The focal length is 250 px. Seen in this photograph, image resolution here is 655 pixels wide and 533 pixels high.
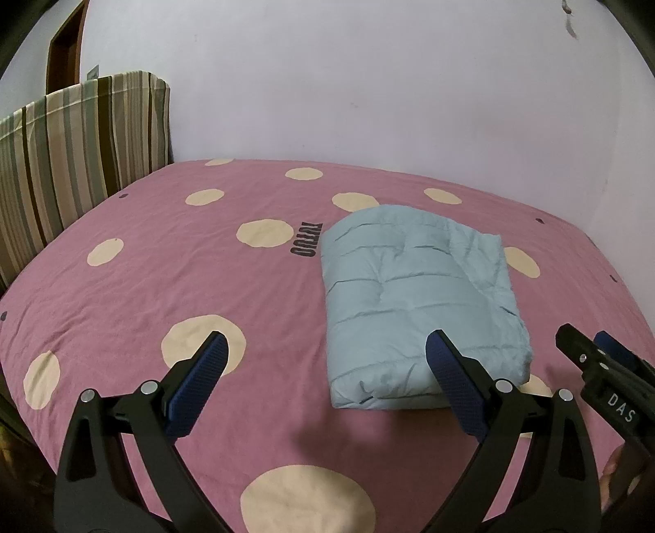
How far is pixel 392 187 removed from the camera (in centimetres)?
65.3

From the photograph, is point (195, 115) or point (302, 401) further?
point (195, 115)

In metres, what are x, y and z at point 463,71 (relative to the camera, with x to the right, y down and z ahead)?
(0.423, -0.608, 0.522)

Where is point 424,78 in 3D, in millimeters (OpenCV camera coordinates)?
(299, -581, 577)

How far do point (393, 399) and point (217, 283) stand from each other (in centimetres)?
27.3

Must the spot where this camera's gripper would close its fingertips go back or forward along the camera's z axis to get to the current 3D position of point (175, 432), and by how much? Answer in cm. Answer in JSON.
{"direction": "back", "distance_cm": 7.2}

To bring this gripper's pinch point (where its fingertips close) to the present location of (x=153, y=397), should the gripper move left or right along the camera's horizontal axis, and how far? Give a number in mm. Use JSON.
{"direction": "left", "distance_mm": 56}

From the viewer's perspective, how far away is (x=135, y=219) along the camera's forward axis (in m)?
0.492

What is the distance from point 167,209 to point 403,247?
1.826ft

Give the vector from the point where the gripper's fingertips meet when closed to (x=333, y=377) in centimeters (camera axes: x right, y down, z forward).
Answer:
(0.5, 6.2, 7.7)

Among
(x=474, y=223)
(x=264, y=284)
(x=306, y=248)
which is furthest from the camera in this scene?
(x=474, y=223)

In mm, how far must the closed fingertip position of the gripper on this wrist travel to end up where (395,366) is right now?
90

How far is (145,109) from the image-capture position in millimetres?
670

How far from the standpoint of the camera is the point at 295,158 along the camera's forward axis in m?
0.836

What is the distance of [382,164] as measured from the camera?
30.73 inches

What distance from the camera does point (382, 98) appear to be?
2.137 ft

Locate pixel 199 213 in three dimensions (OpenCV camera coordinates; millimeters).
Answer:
(-288, -120, 508)

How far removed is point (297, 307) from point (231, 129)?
829 millimetres

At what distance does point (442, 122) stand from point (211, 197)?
72.1 centimetres

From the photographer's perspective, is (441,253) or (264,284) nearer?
(441,253)

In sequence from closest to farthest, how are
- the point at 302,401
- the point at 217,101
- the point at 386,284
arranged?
1. the point at 302,401
2. the point at 386,284
3. the point at 217,101

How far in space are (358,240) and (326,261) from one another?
2.13 inches

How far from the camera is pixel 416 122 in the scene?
0.670 metres

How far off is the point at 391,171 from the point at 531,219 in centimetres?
49.2

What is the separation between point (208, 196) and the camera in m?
0.591

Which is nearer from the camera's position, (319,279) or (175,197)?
(319,279)

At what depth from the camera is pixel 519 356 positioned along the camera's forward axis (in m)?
0.180
